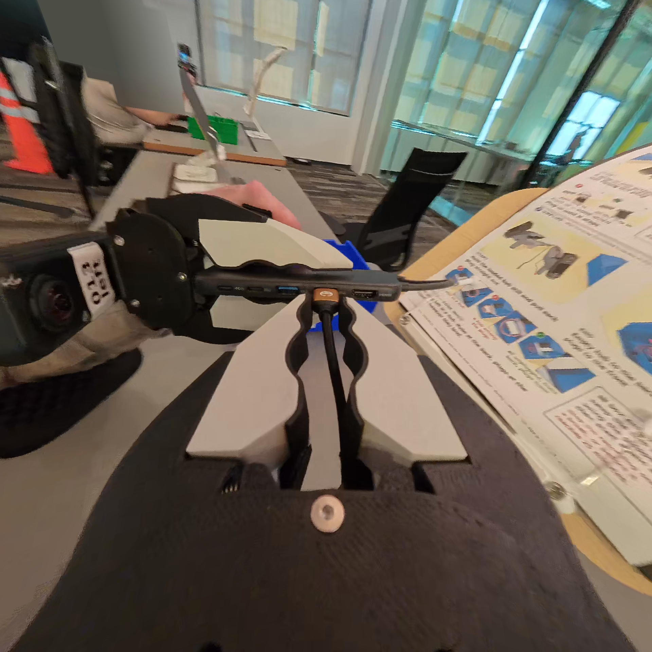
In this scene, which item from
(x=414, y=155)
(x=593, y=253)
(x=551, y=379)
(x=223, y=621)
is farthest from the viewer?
(x=414, y=155)

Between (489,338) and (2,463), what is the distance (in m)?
0.530

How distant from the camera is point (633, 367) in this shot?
8.50 inches

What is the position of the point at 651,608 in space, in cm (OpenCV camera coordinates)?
(36.1, 31.4, 30.4)

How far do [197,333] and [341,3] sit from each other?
559.4 centimetres

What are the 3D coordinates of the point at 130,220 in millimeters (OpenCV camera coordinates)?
(-114, -61, 159)

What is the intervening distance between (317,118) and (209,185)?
4.194 m

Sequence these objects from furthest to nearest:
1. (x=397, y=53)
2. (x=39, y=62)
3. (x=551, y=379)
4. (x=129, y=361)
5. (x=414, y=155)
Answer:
1. (x=397, y=53)
2. (x=39, y=62)
3. (x=414, y=155)
4. (x=129, y=361)
5. (x=551, y=379)

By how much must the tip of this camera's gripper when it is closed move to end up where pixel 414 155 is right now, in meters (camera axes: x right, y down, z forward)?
(0.325, -0.612, 0.851)

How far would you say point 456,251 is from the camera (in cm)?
34.4

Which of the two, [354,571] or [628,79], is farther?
[628,79]

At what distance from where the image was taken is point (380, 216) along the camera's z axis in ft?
4.037

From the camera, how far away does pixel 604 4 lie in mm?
3947

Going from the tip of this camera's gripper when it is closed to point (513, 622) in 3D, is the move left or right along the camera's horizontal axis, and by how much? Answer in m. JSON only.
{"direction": "right", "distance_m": 0.026}

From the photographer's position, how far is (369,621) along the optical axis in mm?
38

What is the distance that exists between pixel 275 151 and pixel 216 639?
7.007 ft

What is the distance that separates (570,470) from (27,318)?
0.327 meters

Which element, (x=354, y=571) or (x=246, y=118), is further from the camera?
(x=246, y=118)

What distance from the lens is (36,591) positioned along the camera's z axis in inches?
9.15

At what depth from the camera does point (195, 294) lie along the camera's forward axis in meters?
0.176

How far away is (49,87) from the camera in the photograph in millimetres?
1398

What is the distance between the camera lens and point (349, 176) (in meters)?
4.660

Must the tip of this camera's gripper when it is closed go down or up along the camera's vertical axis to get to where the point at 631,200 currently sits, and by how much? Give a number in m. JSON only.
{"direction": "up", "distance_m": 0.111}

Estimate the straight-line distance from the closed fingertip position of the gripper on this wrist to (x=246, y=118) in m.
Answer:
5.102

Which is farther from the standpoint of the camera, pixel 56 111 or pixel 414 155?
pixel 56 111

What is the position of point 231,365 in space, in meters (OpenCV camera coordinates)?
(-0.030, 0.013, 0.088)

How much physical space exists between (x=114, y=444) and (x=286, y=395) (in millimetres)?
368
